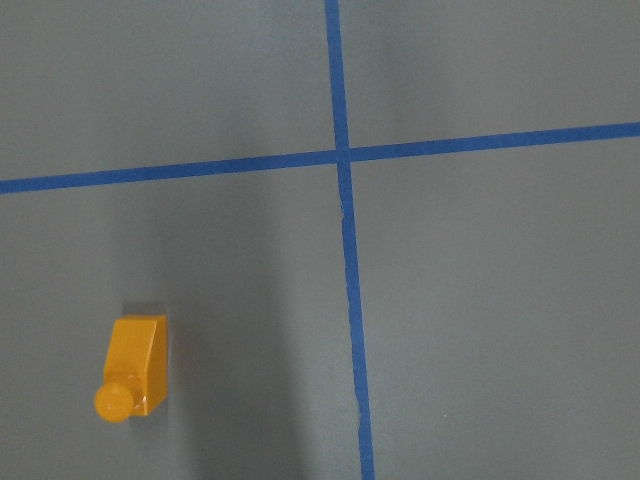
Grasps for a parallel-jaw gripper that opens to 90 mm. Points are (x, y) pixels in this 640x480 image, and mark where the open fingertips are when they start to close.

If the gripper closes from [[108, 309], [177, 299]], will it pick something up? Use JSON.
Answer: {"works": false, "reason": "slips"}

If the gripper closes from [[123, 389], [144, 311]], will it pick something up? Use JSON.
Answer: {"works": false, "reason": "finger_hits_object"}

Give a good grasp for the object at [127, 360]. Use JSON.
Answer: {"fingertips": [[96, 363], [169, 364]]}

